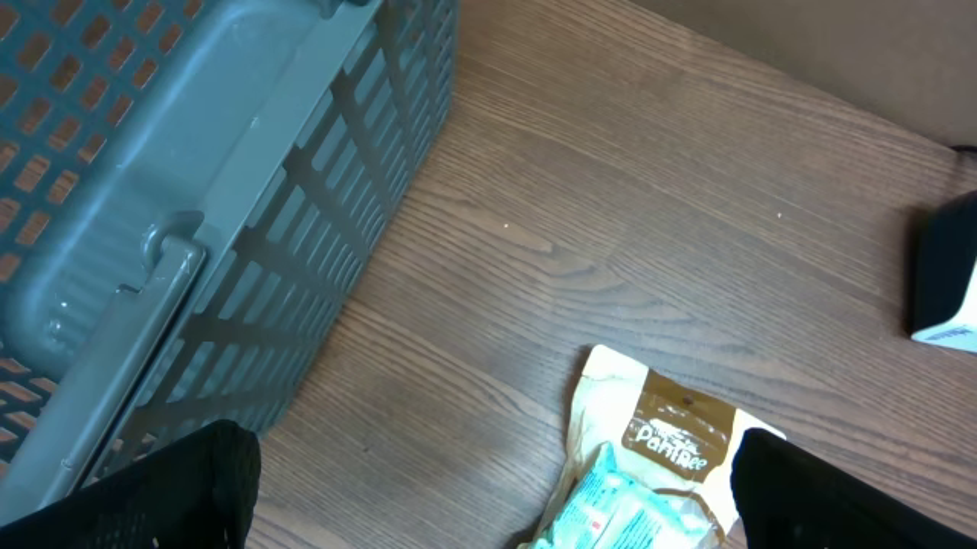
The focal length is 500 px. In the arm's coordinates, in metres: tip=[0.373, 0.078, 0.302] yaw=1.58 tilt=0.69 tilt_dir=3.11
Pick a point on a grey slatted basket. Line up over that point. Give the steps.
Grey slatted basket: pixel (222, 122)
Going straight down, the gripper lands at: (474, 405)
Gap right in the image ≈ -0.220 m
Gap up in the image ≈ 0.231 m
Image right, in the arm's axes = (cos(yaw), sin(yaw)) = (cos(1.58), sin(1.58)) = (-0.009, 1.000)
Image up, in the arm's axes = (-sin(yaw), cos(yaw)) = (-1.000, -0.009)
Move = gap right × image right + gap up × image up = -0.220 × (-0.009, 1.000) + 0.231 × (-1.000, -0.009) = (-0.229, -0.222) m
Target = tip + move = (0.373, 0.078) + (-0.229, -0.222) = (0.144, -0.144) m
Distance to move = √((-0.229)² + (-0.222)²) = 0.319 m
Lined up to begin with (within 0.02 m)? 0.319 ≥ 0.02, so no
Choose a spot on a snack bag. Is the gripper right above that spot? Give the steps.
Snack bag: pixel (657, 433)
Going straight down, the gripper lands at: (474, 405)
Gap right in the image ≈ 0.130 m
Gap up in the image ≈ -0.017 m
Image right, in the arm's axes = (cos(yaw), sin(yaw)) = (cos(1.58), sin(1.58)) = (-0.009, 1.000)
Image up, in the arm's axes = (-sin(yaw), cos(yaw)) = (-1.000, -0.009)
Move = gap right × image right + gap up × image up = 0.130 × (-0.009, 1.000) + (-0.017) × (-1.000, -0.009) = (0.016, 0.130) m
Target = tip + move = (0.373, 0.078) + (0.016, 0.130) = (0.389, 0.208) m
Distance to move = √(0.016² + 0.130²) = 0.131 m
Lined up (within 0.02 m)? 0.131 ≥ 0.02, so no
